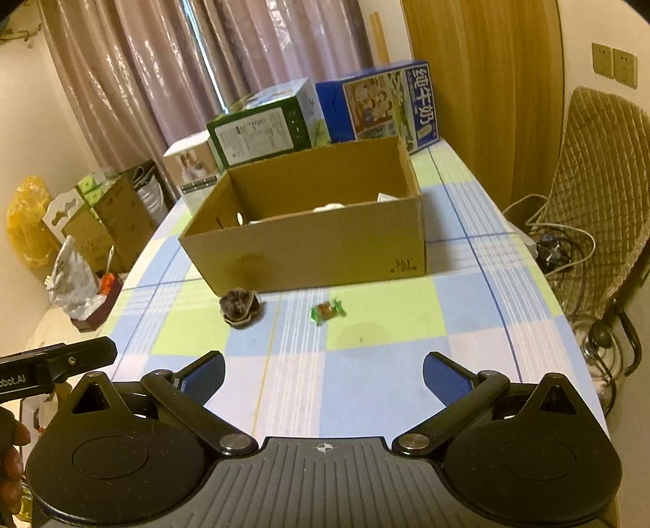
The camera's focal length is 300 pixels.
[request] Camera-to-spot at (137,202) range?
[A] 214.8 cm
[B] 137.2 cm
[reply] B
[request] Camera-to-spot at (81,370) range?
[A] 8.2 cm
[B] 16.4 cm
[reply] B
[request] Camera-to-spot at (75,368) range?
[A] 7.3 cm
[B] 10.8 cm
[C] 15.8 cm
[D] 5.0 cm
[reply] C
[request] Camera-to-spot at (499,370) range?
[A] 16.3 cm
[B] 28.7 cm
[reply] B
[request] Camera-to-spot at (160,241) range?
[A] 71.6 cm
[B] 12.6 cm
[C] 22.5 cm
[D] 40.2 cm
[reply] A
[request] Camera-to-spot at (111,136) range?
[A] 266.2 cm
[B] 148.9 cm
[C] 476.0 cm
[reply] B
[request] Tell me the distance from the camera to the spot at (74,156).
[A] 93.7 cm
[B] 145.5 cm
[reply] B
